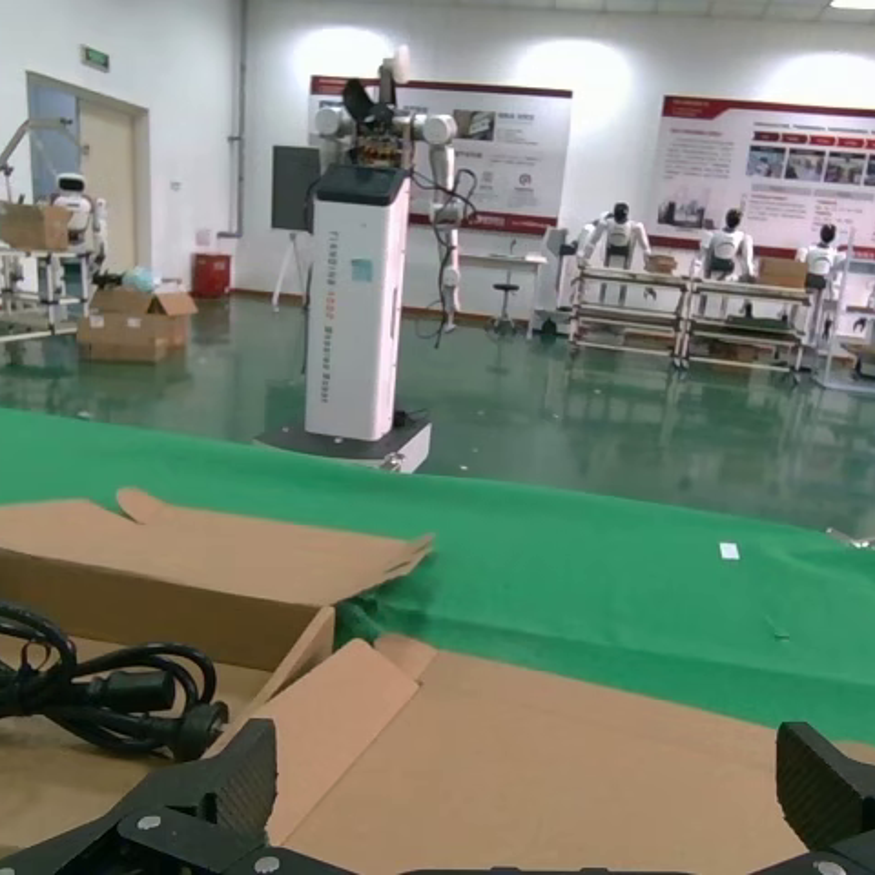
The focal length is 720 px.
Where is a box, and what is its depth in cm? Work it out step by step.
Pixel: (24, 226)
Edges: (30, 251), (33, 205)
Size in the image = √((33 - 30)² + (251 - 205)²) = 46 px
True size ≈ 30.1 cm
Depth = focal length × true size / size in the image = 720 × 30.1 / 46 = 471.1 cm
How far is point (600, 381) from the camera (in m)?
5.15
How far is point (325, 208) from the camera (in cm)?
247.5
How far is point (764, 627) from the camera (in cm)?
55.5
